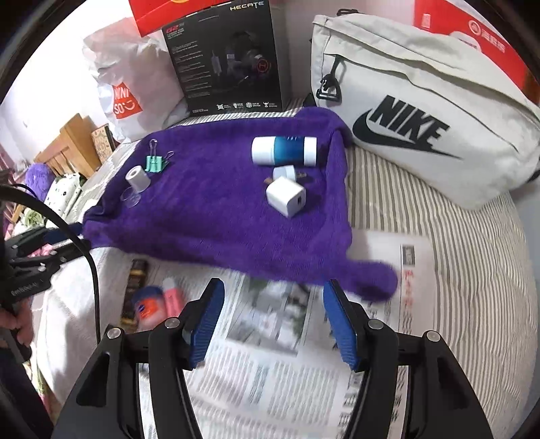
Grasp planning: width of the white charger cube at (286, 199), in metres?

~0.040 metres

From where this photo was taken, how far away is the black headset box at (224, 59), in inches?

~10.4 inches

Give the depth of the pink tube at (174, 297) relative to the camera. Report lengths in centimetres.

~16.6 centimetres

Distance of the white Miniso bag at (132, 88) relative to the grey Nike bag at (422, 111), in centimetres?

~45.1 centimetres

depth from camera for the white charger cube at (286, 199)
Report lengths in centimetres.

~18.8 centimetres

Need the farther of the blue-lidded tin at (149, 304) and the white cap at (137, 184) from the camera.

the white cap

